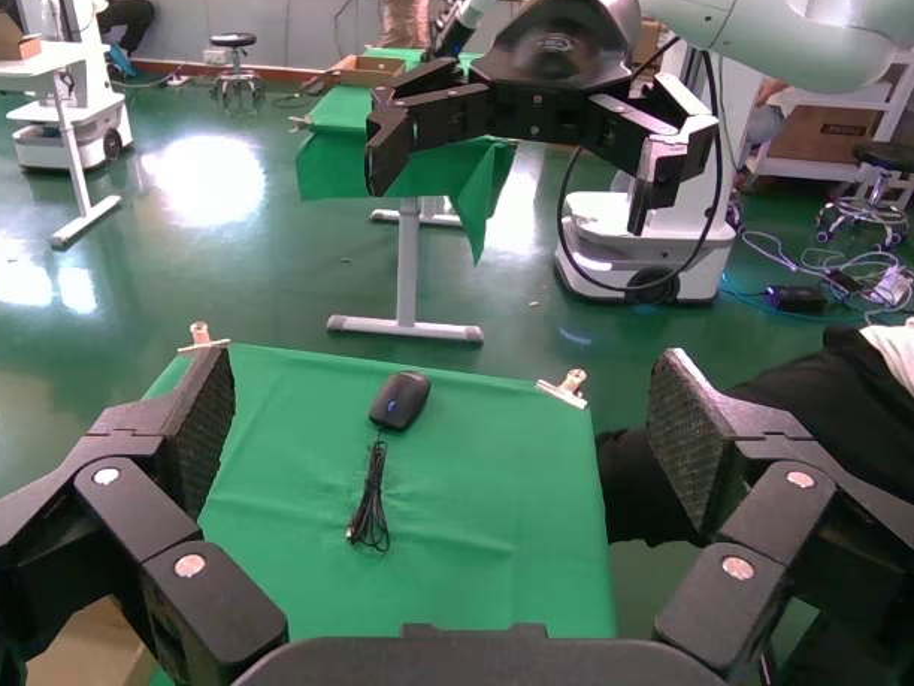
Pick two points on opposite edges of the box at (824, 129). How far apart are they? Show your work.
Real size ≈ 27.8 cm
Edge pixels: (822, 160), (826, 108)
Size in the image = √((826 - 822)² + (160 - 108)²) = 52 px
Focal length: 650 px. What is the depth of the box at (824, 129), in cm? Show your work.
Distance from the camera = focal length × real size / size in the image = 650 × 27.8 / 52 = 347.5 cm
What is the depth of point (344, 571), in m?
0.652
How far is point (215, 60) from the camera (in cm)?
539.8
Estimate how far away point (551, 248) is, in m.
2.982
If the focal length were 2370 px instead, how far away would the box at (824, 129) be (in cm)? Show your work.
Distance from the camera = focal length × real size / size in the image = 2370 × 27.8 / 52 = 1267.0 cm
